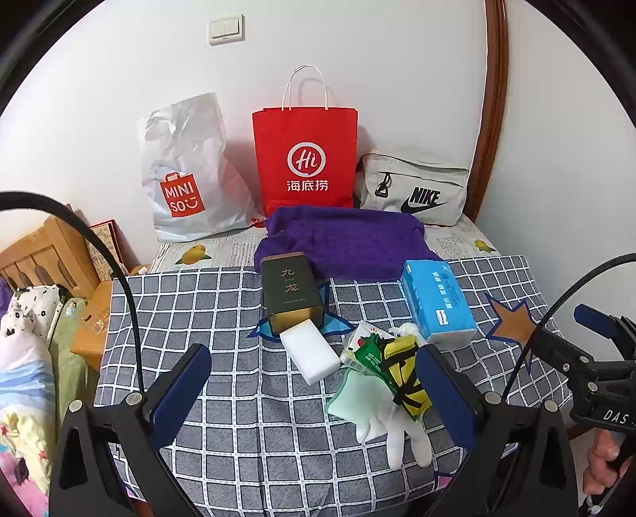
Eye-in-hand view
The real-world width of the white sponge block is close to 5.1 centimetres.
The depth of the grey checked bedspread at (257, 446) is 23.7 centimetres.
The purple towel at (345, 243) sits 52.5 centimetres from the camera.
